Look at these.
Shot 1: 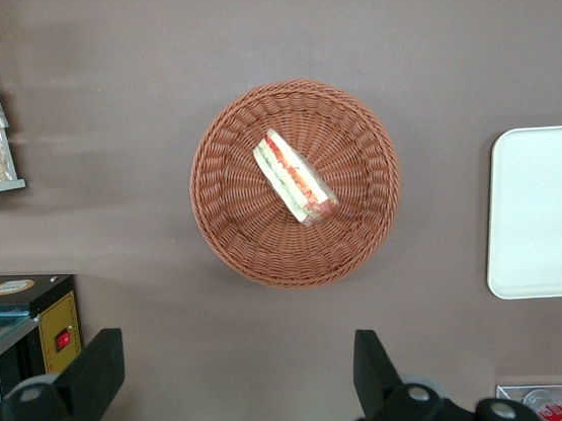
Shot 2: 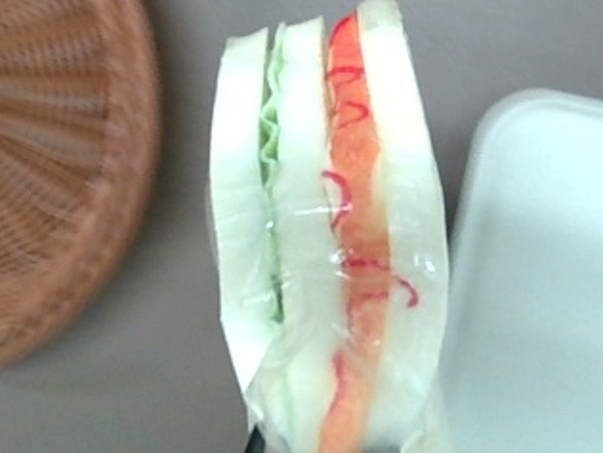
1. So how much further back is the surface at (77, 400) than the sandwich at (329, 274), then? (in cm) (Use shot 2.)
30.6cm
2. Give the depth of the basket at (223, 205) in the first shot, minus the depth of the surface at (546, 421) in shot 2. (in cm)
19.7cm
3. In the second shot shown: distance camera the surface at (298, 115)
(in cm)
15.9cm
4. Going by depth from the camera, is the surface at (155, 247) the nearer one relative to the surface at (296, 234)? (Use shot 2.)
No
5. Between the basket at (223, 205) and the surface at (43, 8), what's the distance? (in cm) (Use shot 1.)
38.7cm
